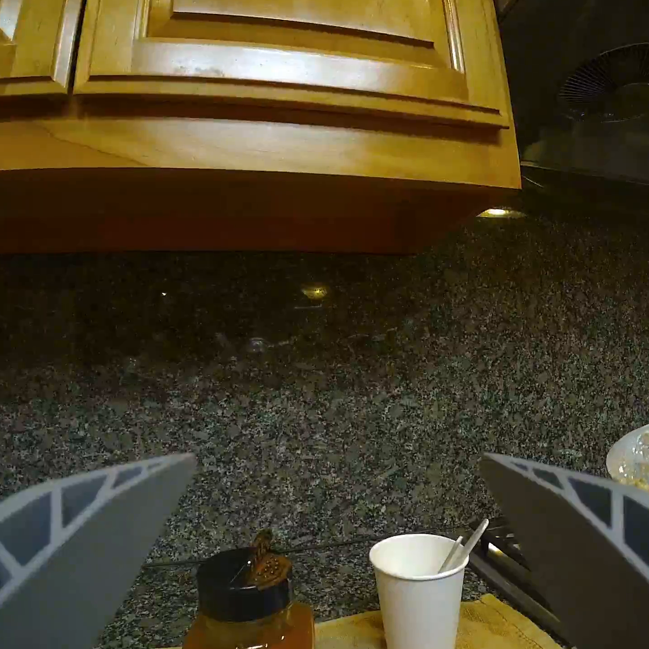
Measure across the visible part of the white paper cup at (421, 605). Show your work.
True span: about 6.8 cm
Endpoints: (381, 613), (460, 599)
Apparent span = sqrt((460 - 381)^2 + (613 - 599)^2) = 80 px
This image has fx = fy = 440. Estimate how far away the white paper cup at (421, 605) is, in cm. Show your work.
Depth = focal length * true span / apparent span = 440 * 6.8 / 80 = 37.4 cm
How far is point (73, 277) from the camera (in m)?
0.594
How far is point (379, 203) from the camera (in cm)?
48.0
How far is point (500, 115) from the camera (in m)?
0.426
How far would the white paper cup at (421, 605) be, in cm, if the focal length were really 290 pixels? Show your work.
Depth = focal length * true span / apparent span = 290 * 6.8 / 80 = 24.6 cm
